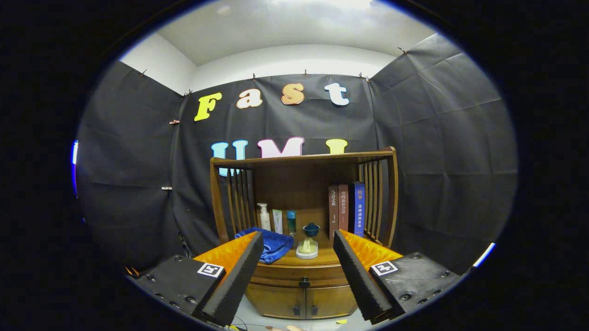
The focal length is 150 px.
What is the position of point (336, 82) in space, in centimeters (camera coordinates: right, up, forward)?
(37.9, 87.4, 117.1)

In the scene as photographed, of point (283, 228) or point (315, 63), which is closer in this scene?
point (283, 228)

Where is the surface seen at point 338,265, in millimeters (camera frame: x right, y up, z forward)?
(131, -344, 348)

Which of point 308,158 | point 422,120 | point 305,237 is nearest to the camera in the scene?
point 308,158

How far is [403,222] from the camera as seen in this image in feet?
2.584

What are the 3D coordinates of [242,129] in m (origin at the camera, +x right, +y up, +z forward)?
(-0.407, 0.332, 1.131)

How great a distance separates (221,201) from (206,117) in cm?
110.2

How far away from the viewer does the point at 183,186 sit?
3.465 feet

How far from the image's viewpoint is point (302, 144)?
108.8 cm

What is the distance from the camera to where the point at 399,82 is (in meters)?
0.817

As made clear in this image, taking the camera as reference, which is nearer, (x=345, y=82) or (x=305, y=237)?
(x=305, y=237)

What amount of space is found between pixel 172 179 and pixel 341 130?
4.882 ft

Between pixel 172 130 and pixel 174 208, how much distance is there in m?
0.824

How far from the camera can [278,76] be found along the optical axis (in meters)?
1.202

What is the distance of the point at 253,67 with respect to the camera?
4.143 ft

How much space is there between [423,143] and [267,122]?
3.687 feet

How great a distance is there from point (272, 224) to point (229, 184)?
323 mm

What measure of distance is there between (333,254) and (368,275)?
47.3 cm

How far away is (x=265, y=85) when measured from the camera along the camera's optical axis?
1177 millimetres

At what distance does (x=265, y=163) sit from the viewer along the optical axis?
0.481 metres

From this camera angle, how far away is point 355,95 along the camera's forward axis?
1144 mm

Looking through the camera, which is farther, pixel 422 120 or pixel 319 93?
pixel 319 93

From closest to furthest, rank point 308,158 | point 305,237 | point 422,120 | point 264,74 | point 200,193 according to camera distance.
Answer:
point 308,158
point 305,237
point 422,120
point 200,193
point 264,74
